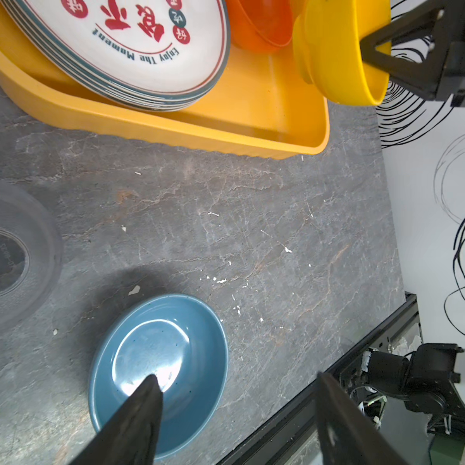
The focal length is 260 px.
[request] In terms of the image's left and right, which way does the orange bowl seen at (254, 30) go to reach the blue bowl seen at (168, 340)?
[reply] left
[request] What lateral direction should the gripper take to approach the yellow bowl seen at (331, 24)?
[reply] right
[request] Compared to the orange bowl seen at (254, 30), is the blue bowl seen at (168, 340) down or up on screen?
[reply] down
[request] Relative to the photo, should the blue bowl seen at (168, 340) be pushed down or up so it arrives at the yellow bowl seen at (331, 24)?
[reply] up
